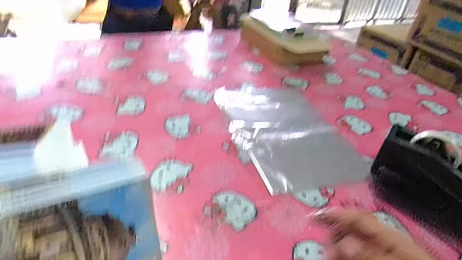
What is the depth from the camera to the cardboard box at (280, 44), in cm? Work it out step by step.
Opposite edges: (240, 24), (330, 51)
Real size across the line of sight ≈ 35.1 cm
Size in the image = √((330 - 240)² + (51 - 24)²) = 94 px
Focal length ≈ 320 px
Depth = focal length · real size / size in the image = 320 · 35.1 / 94 = 119.5 cm
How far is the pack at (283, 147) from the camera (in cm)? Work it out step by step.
Opposite edges: (215, 92), (368, 176)
Real size across the line of sight ≈ 41.5 cm
Size in the image = √((368 - 215)² + (176 - 92)²) = 175 px
Depth = focal length · real size / size in the image = 320 · 41.5 / 175 = 75.9 cm
